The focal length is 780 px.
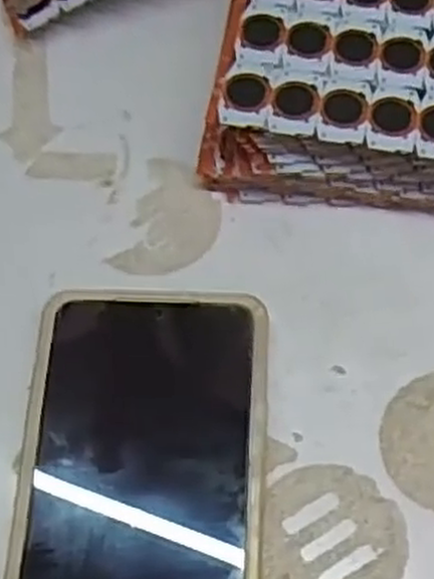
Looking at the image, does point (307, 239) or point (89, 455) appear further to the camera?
point (307, 239)

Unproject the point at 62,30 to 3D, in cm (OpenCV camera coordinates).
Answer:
(-6.8, -11.4, 37.3)

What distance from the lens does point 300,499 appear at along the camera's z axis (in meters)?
0.268

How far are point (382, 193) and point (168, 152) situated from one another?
0.093 m

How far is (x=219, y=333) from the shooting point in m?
0.285

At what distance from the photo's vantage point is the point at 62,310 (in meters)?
0.294

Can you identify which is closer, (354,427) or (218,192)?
(354,427)

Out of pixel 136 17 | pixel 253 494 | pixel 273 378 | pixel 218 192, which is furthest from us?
pixel 136 17

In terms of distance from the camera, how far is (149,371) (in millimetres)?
282

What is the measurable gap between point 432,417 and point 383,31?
15.1cm

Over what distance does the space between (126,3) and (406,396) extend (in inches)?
8.82

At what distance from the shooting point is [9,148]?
0.346 meters

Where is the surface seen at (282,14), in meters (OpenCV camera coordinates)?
(0.027, -0.107, 0.319)

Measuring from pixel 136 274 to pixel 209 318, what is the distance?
0.136ft

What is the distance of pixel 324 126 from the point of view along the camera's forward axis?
0.954ft

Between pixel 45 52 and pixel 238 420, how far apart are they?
0.196 m

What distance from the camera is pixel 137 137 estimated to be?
346 mm

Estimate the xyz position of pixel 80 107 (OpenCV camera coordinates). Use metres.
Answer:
(-0.057, -0.077, 0.354)

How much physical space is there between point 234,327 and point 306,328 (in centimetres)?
3.1

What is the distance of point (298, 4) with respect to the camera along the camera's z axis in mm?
320

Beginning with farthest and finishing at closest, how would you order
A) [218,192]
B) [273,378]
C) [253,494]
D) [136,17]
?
[136,17]
[218,192]
[273,378]
[253,494]

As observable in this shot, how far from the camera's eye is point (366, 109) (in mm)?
294
